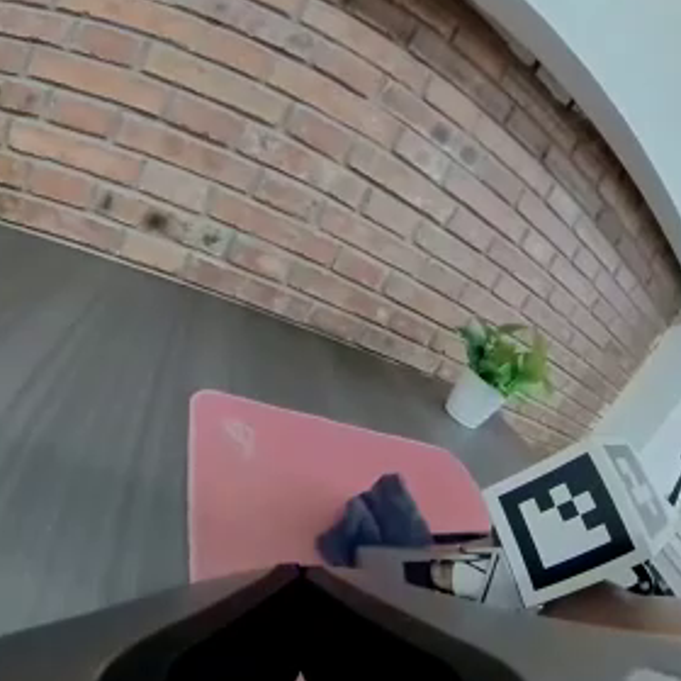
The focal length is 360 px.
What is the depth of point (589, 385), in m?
1.020
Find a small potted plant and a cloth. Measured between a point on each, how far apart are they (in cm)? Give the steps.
Small potted plant: pixel (507, 366), depth ≈ 63.9 cm
Cloth: pixel (378, 519), depth ≈ 27.9 cm
Gap in the image plane ≈ 36.3 cm
Depth gap = 63.9 - 27.9 = 36.0 cm
Total distance = √(gap in the image plane² + depth gap²) = √(36.3² + 36.0²) = 51.1 cm
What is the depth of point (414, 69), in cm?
48.9
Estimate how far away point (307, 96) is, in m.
0.496
